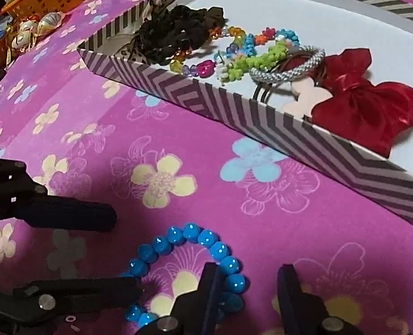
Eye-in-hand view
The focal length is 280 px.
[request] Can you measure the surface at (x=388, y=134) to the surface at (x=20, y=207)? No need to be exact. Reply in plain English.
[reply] Around 8in.
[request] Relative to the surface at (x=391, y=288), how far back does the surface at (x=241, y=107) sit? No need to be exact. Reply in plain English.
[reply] Looks like 2in.
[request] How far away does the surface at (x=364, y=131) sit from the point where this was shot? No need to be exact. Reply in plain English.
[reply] Looks like 5in.
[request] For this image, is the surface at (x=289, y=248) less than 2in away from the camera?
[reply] no
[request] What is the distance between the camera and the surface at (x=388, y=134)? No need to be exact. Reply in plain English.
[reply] It's roughly 5in from the lens.
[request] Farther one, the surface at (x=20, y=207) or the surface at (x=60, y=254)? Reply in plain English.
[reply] I think the surface at (x=60, y=254).
